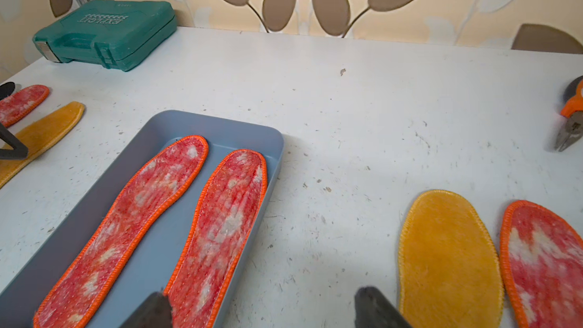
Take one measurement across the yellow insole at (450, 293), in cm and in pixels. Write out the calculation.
True size: about 8.0 cm
Edges: (400, 294), (503, 293)
Size in the image = sqrt((503 - 400)^2 + (294 - 293)^2) = 103 px
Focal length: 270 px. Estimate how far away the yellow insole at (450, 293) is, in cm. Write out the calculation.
Depth = focal length * true size / size in the image = 270 * 8.0 / 103 = 21.0 cm
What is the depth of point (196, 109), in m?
0.428
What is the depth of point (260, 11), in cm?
56.7
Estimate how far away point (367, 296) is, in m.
0.089
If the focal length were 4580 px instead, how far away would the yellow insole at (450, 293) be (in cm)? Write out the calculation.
Depth = focal length * true size / size in the image = 4580 * 8.0 / 103 = 355.7 cm
